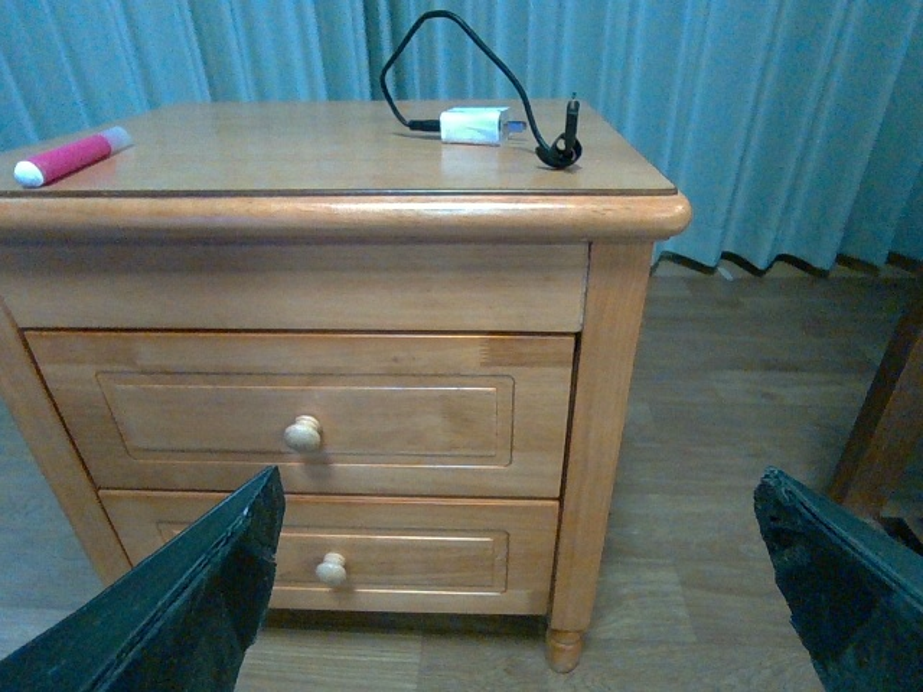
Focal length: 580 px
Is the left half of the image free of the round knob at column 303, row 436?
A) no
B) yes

A

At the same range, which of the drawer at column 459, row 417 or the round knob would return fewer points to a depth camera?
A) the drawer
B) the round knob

B

